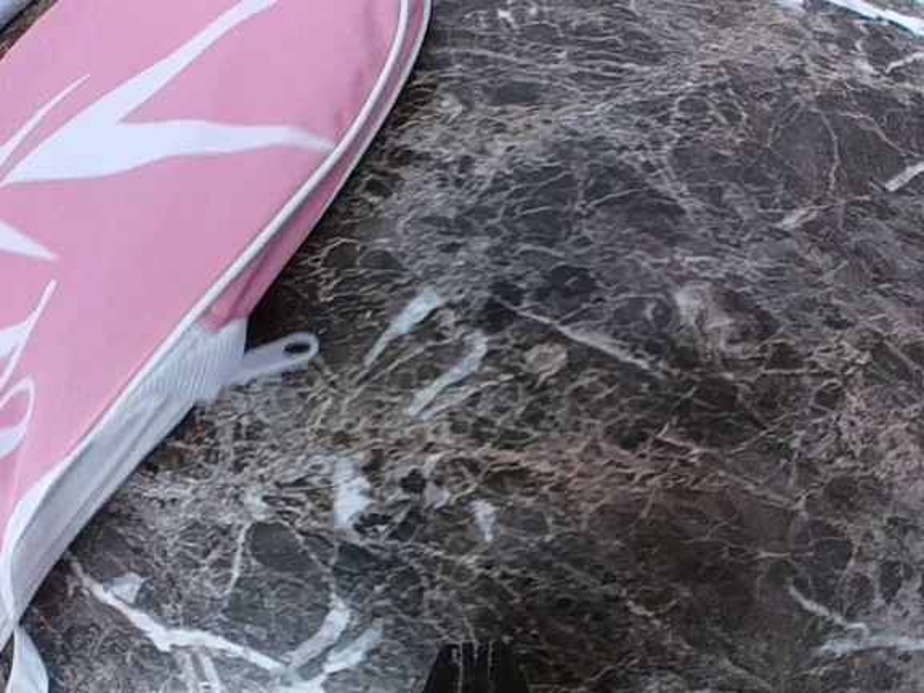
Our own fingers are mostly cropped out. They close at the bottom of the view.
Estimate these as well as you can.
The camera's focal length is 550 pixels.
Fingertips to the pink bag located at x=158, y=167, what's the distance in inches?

6.2 in

